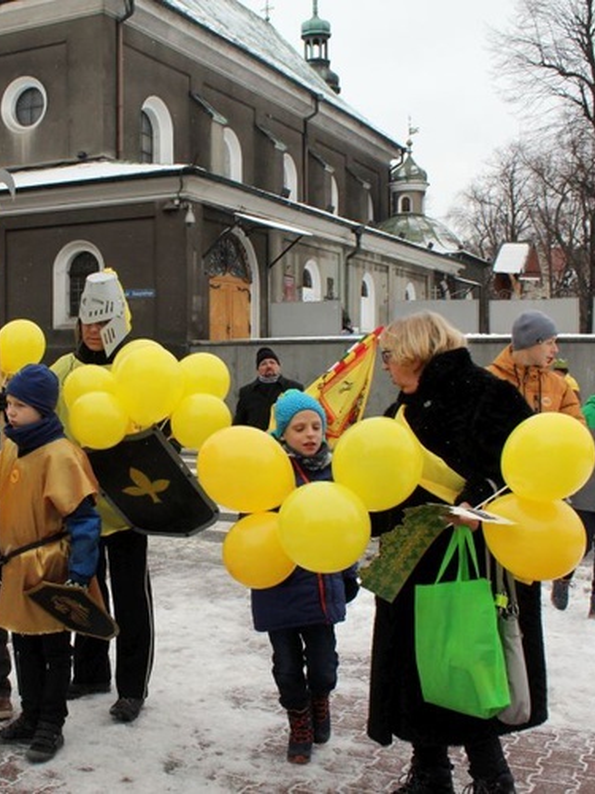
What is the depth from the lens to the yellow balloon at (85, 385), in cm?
473.6
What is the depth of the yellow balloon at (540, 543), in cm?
338.9
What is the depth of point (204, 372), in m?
5.062
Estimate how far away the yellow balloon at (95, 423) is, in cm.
453.5
